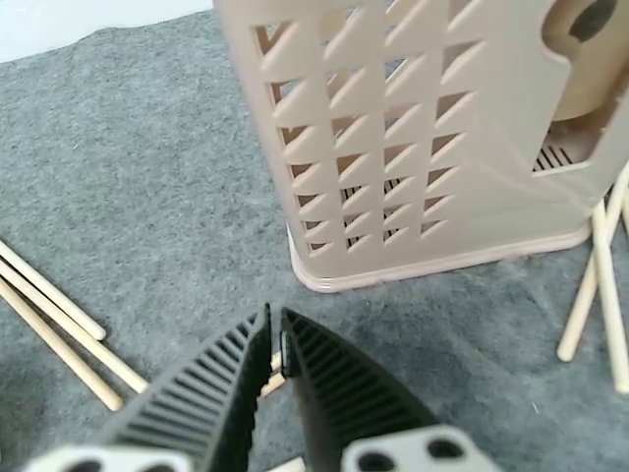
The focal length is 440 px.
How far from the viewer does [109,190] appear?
25.6 centimetres

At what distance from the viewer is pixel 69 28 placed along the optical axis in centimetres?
35.8

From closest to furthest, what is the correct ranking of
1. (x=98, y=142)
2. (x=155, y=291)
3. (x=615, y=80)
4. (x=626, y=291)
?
(x=615, y=80), (x=626, y=291), (x=155, y=291), (x=98, y=142)

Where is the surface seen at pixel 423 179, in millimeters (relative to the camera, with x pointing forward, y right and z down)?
(151, 37, -20)

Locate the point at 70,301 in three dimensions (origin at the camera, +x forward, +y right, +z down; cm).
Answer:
(21.9, -11.9, 3.0)

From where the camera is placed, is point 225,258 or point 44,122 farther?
point 44,122

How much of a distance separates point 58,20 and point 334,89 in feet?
1.166

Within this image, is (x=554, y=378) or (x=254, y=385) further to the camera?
(x=554, y=378)

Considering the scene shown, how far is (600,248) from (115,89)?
29.9 cm

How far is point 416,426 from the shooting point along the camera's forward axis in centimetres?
7.8

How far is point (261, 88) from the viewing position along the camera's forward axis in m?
0.117

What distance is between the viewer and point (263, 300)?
20.2cm

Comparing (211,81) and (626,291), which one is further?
(211,81)

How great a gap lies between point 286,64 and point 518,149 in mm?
82

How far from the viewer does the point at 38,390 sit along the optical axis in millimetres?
198

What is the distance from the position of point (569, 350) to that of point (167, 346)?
163 mm

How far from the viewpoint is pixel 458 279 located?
0.615 ft

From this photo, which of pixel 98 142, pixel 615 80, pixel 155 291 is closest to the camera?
pixel 615 80

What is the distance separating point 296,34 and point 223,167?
0.494 ft

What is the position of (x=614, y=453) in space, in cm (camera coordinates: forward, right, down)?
(15.0, 10.3, 7.3)

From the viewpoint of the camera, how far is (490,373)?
0.169 metres

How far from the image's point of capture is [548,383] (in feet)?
0.538

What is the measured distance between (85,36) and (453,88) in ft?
1.089
